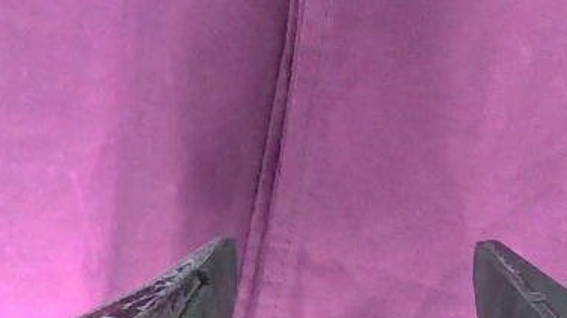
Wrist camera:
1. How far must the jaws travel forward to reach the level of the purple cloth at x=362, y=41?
1.6 in.
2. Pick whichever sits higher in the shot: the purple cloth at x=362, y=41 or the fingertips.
The purple cloth at x=362, y=41.
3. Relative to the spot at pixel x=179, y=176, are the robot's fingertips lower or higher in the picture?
Lower.
